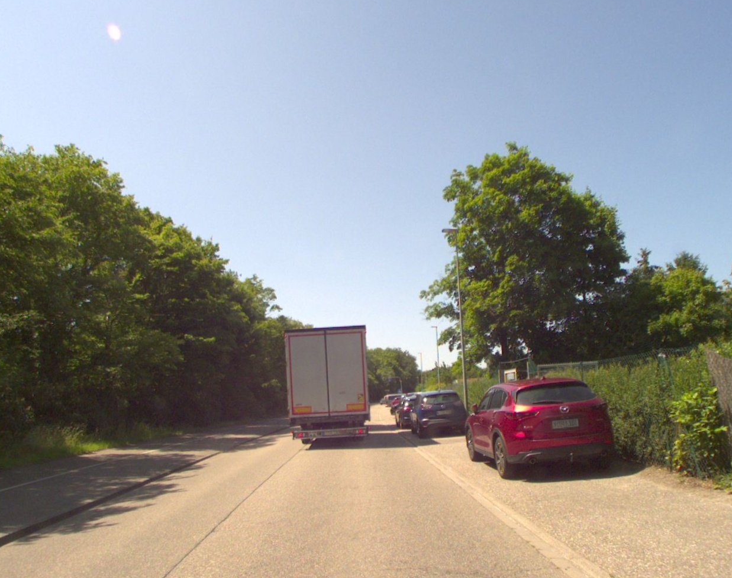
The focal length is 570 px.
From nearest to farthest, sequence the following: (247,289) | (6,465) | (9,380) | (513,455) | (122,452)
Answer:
(513,455)
(6,465)
(122,452)
(9,380)
(247,289)

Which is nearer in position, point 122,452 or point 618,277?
point 122,452

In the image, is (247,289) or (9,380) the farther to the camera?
(247,289)

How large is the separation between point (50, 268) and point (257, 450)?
823cm

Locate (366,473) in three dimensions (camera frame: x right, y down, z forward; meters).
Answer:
(-0.01, 3.59, 10.95)

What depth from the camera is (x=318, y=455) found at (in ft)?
48.9

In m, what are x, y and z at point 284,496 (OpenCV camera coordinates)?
(-1.30, 3.24, 8.69)

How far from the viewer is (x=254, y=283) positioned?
51.8 meters

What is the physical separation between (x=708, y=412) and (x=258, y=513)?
236 inches

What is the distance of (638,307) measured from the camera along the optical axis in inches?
1253

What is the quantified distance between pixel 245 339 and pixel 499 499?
36839 mm

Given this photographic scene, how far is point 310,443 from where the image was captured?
63.4ft

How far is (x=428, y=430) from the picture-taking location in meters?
19.5

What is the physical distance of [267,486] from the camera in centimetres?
974

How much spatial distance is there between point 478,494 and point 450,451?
6.07m

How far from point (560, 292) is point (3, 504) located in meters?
27.7

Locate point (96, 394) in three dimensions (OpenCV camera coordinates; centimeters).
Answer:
(-1330, 504, 2707)

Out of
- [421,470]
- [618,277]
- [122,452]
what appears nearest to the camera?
[421,470]

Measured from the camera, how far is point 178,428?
102ft

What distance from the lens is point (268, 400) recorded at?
5545 cm

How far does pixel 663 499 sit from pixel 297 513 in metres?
4.60

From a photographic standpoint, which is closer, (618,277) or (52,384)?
(52,384)

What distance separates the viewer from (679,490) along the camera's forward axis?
725 cm
